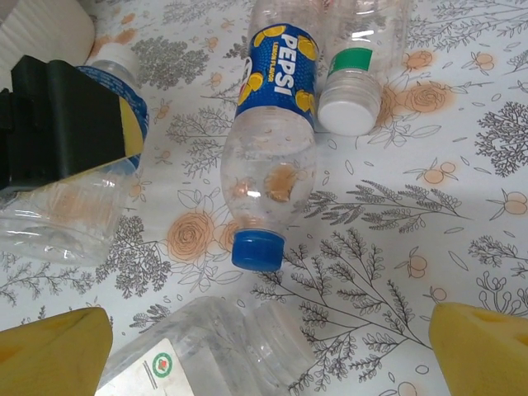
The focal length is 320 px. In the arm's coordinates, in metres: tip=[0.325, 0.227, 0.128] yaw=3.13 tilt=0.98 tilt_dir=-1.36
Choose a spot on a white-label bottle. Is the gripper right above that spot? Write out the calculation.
White-label bottle: at (206, 346)
Where the gripper would land: (329, 346)
Gap right in the picture: about -0.059 m
Gap up in the picture: about -0.001 m
Picture right, in the arm's axes = (cos(yaw), sin(yaw)) = (cos(3.13), sin(3.13)) = (-1.000, 0.012)
Picture up, in the arm's axes = (-sin(yaw), cos(yaw)) = (-0.012, -1.000)
Move = gap right * picture right + gap up * picture up = -0.059 * (-1.000, 0.012) + (-0.001) * (-0.012, -1.000) = (0.059, 0.000) m
New position = tip + move = (0.325, 0.227) + (0.059, 0.000) = (0.384, 0.227) m
Length of the move = sqrt(0.059^2 + 0.000^2) = 0.059 m
Lined up (within 0.02 m)? 0.059 >= 0.02, so no
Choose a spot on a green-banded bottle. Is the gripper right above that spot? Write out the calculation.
Green-banded bottle: at (355, 78)
Where the gripper would land: (329, 346)
Gap right in the picture: about 0.041 m
Gap up in the picture: about 0.152 m
Picture right, in the arm's axes = (cos(yaw), sin(yaw)) = (cos(3.13), sin(3.13)) = (-1.000, 0.012)
Picture up, in the arm's axes = (-sin(yaw), cos(yaw)) = (-0.012, -1.000)
Move = gap right * picture right + gap up * picture up = 0.041 * (-1.000, 0.012) + 0.152 * (-0.012, -1.000) = (-0.043, -0.152) m
New position = tip + move = (0.325, 0.227) + (-0.043, -0.152) = (0.282, 0.075) m
Length of the move = sqrt((-0.043)^2 + (-0.152)^2) = 0.158 m
Lined up (within 0.02 m)? 0.158 >= 0.02, so no
